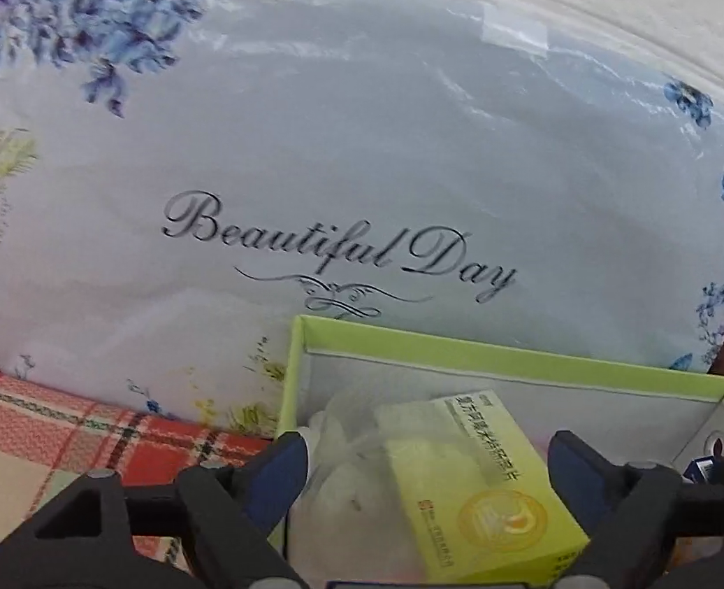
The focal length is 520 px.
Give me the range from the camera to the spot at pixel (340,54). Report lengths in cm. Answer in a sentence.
Seen from the camera, the spot at pixel (340,54) lies at a depth of 19.8 cm.
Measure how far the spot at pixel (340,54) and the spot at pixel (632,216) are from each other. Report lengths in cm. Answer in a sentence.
The distance from the spot at pixel (340,54) to the spot at pixel (632,216) is 15.6 cm.
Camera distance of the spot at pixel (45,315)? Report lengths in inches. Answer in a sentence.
The spot at pixel (45,315) has a depth from the camera of 10.6 in.
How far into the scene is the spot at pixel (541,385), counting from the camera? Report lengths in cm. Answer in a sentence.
The z-distance from the camera to the spot at pixel (541,385) is 26.8 cm.
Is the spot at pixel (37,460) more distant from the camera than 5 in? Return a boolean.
true
